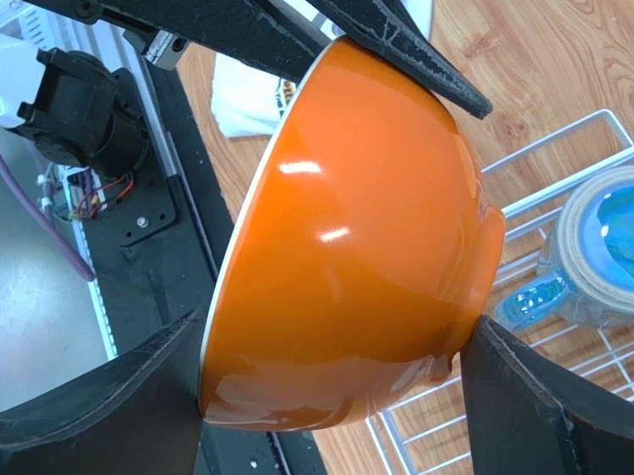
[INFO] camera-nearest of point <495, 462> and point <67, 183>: point <495, 462>
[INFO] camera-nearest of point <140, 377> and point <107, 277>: point <140, 377>
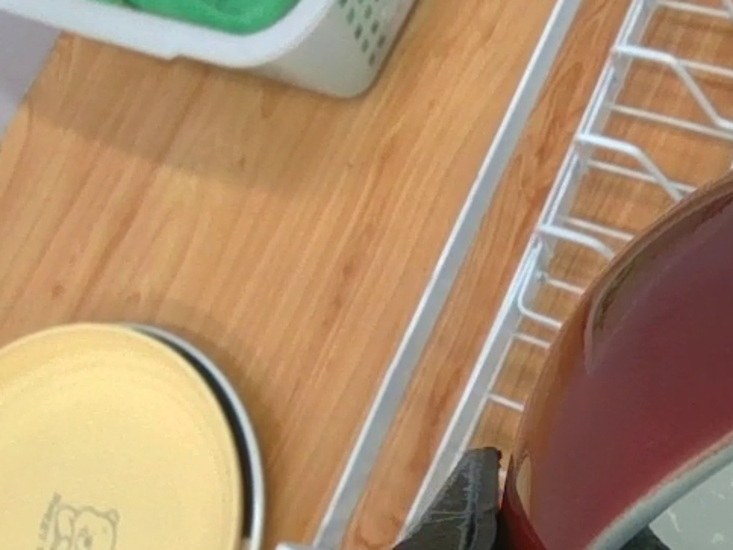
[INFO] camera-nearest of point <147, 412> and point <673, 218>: point <673, 218>
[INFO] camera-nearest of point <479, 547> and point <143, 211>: point <479, 547>
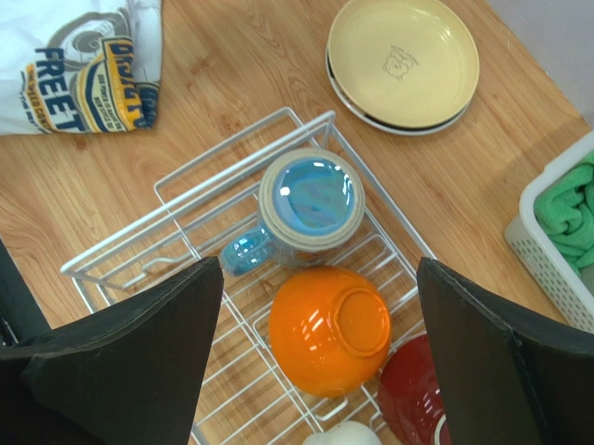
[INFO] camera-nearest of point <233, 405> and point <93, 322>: point <93, 322>
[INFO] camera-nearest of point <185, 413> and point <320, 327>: point <185, 413>
